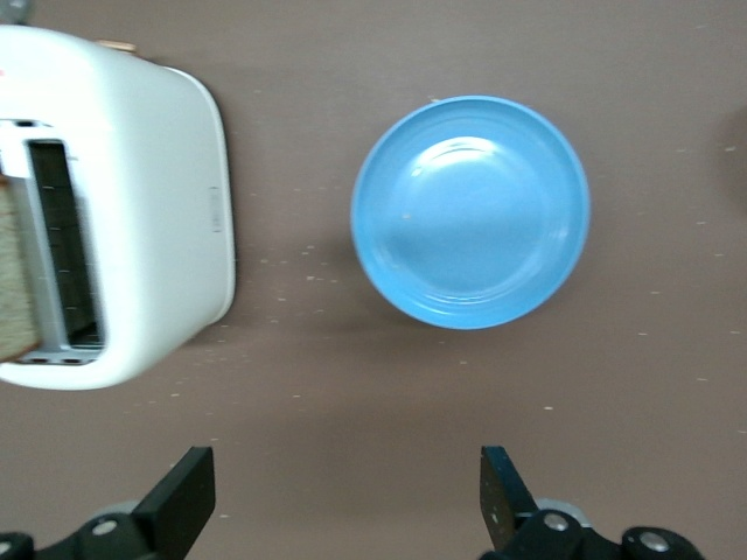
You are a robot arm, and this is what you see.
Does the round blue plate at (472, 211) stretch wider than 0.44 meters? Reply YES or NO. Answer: NO
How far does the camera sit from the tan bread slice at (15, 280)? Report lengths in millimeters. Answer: Roughly 274 millimeters from the viewpoint.
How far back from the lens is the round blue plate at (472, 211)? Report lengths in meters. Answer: The depth is 0.399 meters.
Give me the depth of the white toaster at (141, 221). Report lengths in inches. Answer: It's 10.9 inches away.
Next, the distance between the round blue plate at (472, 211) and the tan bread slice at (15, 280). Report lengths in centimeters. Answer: My estimate is 33.5 centimeters.
